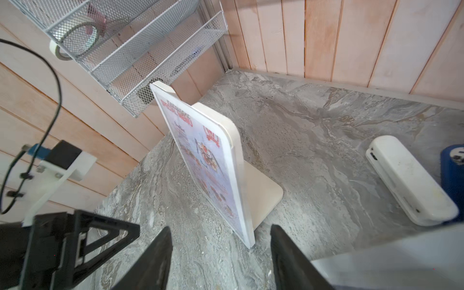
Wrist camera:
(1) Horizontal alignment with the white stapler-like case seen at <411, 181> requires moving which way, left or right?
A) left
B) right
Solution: B
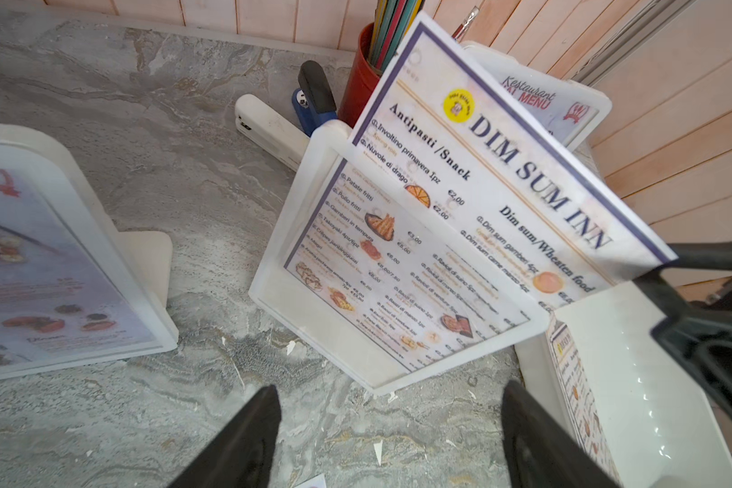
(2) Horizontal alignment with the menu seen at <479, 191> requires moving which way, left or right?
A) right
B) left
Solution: A
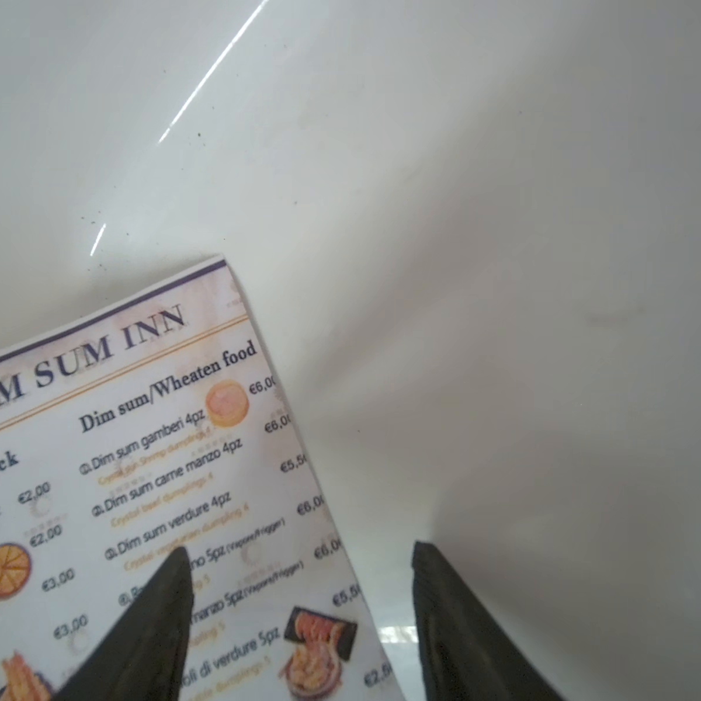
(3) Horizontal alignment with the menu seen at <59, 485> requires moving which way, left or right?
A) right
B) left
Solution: B
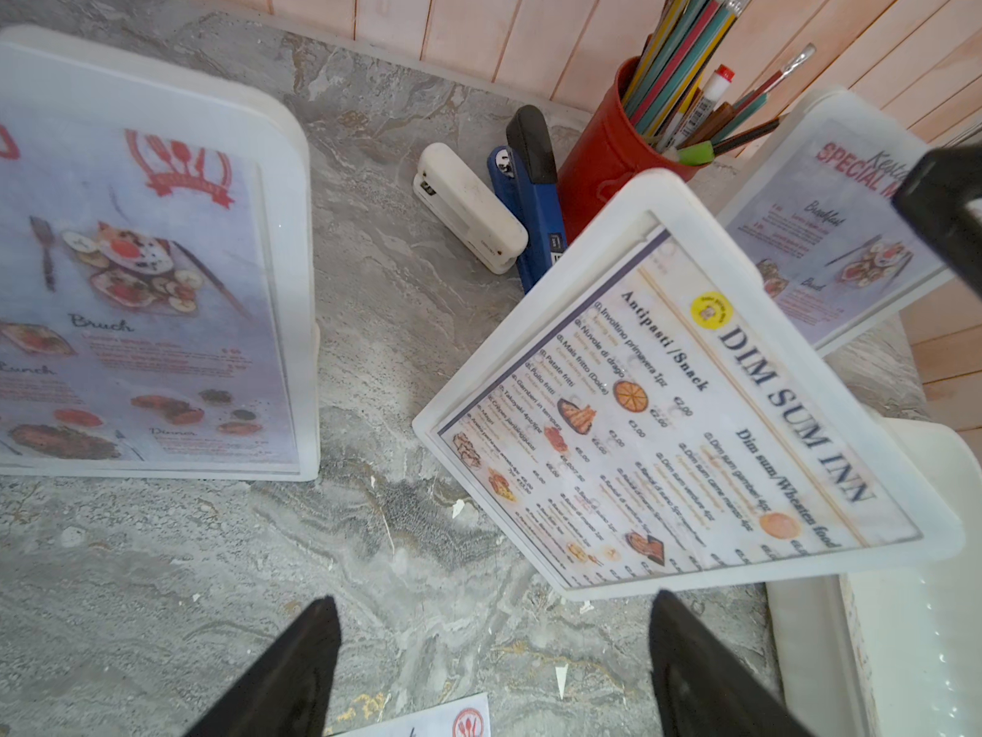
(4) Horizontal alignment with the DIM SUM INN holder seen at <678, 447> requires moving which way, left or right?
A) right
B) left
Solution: A
